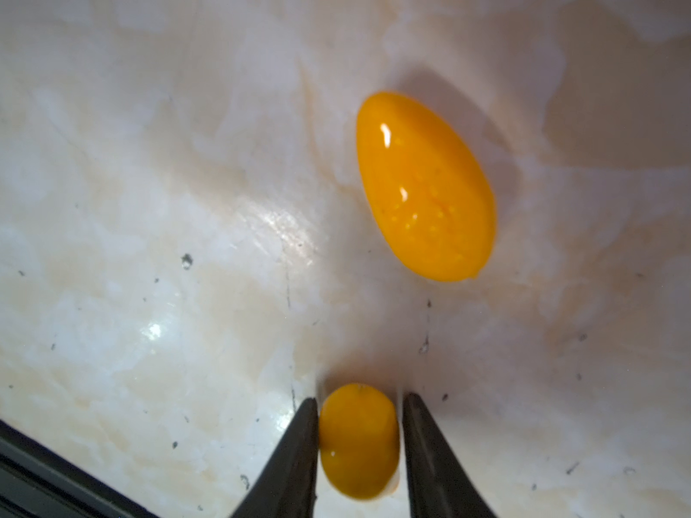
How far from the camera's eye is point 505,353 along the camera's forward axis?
8.5 centimetres

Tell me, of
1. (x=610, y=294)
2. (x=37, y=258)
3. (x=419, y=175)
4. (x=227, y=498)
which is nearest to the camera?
(x=419, y=175)

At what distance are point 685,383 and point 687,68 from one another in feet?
0.26

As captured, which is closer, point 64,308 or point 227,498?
point 64,308

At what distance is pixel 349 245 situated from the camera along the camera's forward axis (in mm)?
80

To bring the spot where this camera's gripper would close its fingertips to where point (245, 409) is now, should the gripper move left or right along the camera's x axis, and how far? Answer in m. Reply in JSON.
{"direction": "left", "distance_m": 0.039}

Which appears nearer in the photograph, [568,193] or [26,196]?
[568,193]

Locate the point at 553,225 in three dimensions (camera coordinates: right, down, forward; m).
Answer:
(0.052, -0.008, 0.070)

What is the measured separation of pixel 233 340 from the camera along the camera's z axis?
0.10m

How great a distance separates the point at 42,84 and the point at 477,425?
15.5 centimetres

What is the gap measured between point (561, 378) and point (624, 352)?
18 millimetres

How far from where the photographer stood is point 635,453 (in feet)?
0.30

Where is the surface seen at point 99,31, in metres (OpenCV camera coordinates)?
(-0.059, -0.052, 0.071)

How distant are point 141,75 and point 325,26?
48mm

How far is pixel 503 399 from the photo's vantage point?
91 millimetres

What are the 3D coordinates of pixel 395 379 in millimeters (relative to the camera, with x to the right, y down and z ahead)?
(16, 36, 94)

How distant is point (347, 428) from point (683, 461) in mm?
107

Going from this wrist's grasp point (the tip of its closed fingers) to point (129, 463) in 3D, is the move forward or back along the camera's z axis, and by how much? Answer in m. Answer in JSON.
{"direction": "forward", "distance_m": 0.034}

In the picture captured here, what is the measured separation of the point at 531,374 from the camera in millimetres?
86

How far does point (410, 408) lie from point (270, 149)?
0.08 m

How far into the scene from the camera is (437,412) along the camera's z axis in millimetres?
96

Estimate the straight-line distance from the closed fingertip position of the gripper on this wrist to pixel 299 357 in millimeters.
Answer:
25

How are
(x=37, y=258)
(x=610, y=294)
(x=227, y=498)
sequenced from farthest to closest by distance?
(x=227, y=498)
(x=37, y=258)
(x=610, y=294)

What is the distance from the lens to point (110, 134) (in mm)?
80

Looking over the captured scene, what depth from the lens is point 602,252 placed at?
0.07 metres

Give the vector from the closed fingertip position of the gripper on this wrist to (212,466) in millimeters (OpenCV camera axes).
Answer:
(-57, 32, 27)

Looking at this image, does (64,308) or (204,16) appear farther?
(64,308)
